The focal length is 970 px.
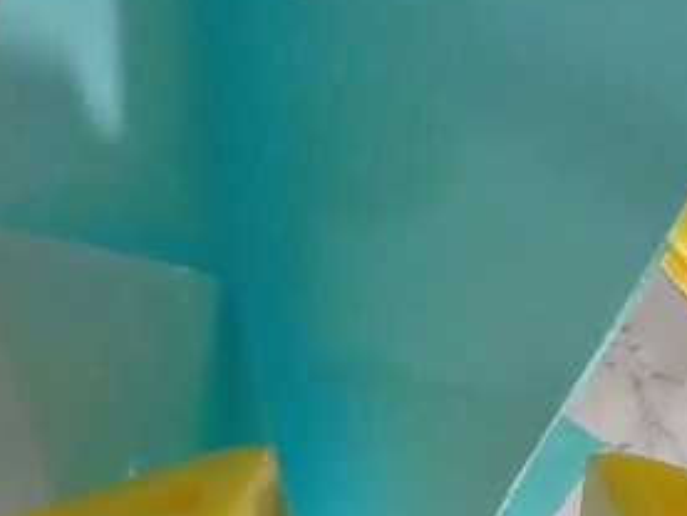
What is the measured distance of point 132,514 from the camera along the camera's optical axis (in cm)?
7.8

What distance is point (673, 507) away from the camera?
7.7 cm

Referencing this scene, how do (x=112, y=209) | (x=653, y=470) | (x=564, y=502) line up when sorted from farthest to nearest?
1. (x=564, y=502)
2. (x=112, y=209)
3. (x=653, y=470)

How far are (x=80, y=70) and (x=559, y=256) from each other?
0.051 metres

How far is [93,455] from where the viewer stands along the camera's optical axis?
0.364 ft

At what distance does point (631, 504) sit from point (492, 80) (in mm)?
39

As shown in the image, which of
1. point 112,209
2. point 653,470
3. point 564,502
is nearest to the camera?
point 653,470

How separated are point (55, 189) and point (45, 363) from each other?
0.061ft

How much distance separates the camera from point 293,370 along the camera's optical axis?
0.109 meters

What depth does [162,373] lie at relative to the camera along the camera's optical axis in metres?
0.114

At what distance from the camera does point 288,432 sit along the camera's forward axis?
111mm

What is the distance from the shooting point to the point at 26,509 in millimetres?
107

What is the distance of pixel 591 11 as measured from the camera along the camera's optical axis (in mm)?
81

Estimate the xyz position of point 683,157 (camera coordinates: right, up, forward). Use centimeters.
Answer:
(2.9, 0.9, 8.0)

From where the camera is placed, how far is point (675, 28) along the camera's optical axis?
78 millimetres

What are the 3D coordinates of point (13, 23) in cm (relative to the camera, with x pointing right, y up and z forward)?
(-3.1, 2.2, 9.3)

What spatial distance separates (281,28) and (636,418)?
13.3 centimetres

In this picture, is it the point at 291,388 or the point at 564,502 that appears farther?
the point at 564,502

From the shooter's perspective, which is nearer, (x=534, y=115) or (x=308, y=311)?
(x=534, y=115)

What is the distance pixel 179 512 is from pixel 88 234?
0.036 metres

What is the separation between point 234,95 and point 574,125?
1.52 inches

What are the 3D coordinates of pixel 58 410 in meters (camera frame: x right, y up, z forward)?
(-0.030, -0.016, 0.107)
